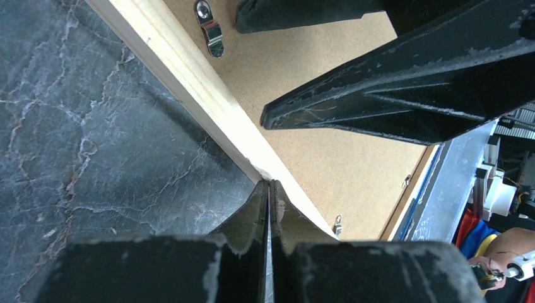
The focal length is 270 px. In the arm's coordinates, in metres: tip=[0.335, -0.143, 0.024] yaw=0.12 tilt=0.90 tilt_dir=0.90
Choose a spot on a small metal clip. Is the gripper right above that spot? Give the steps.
Small metal clip: pixel (209, 24)
Spot straight below the gripper: (247, 176)
Gap right in the image ≈ -0.025 m
Gap up in the image ≈ 0.080 m
Image right, in the arm's axes = (cos(yaw), sin(yaw)) = (cos(0.12), sin(0.12)) = (0.993, 0.120)
Image up, in the arm's axes = (-sin(yaw), cos(yaw)) = (-0.120, 0.993)
Move = gap right · image right + gap up · image up = -0.025 · (0.993, 0.120) + 0.080 · (-0.120, 0.993) = (-0.034, 0.076) m
Target = tip + move = (0.335, -0.143) + (-0.034, 0.076) = (0.301, -0.067) m
Length of the move = √((-0.034)² + 0.076²) = 0.083 m
Lined up (within 0.02 m)? 0.083 ≥ 0.02, so no
